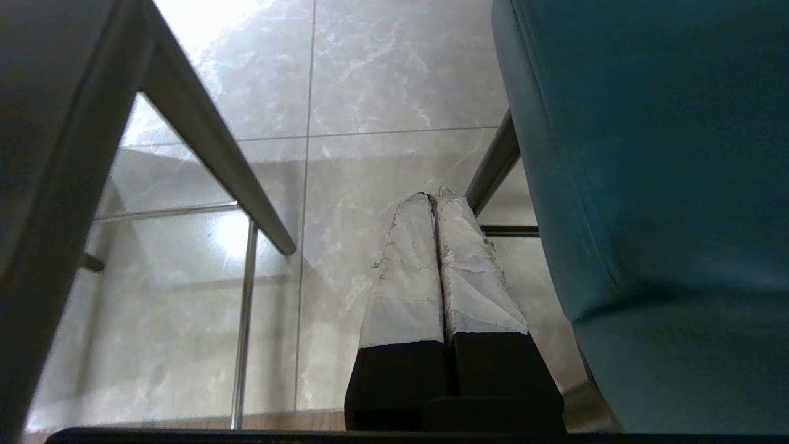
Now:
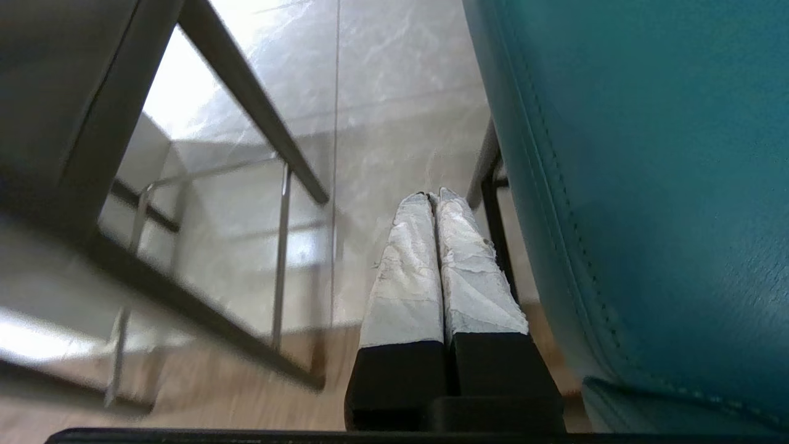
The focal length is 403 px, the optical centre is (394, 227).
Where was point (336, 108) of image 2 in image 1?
[308, 133]
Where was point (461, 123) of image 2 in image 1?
[450, 173]
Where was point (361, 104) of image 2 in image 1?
[337, 132]
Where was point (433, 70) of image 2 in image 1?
[420, 103]
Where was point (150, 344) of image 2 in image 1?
[57, 423]
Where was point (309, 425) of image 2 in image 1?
out of view
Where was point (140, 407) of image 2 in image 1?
out of view
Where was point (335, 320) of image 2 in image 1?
[299, 407]
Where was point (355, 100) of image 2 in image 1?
[331, 126]
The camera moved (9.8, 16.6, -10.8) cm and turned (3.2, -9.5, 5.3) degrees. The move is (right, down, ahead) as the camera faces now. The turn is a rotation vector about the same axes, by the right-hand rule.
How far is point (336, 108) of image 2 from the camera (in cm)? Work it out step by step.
Match in image 1: (308, 133)
Lens distortion: small
Corrected for the turn = (308, 133) rotated by (-3.2, 9.5, -5.3) degrees = (370, 163)
Disparity in y = 163 − 108 = 55 px
Pixels from centre = 163 − 227 = -64 px
Depth = (focal length × move down − pixels from centre × move ahead) / disparity = (403 × 16.6 − (-64) × (-10.8)) / 55 = (6689.8 − 691.2) / 55 = 5998.6 / 55 = 109.1 cm
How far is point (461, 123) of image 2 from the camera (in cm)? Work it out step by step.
Match in image 1: (450, 173)
Lens distortion: small
Corrected for the turn = (450, 173) rotated by (-3.2, 9.5, -5.3) degrees = (515, 186)
Disparity in y = 186 − 123 = 63 px
Pixels from centre = 186 − 227 = -41 px
Depth = (focal length × move down − pixels from centre × move ahead) / disparity = (403 × 16.6 − (-41) × (-10.8)) / 63 = (6689.8 − 442.8) / 63 = 6247 / 63 = 99.2 cm
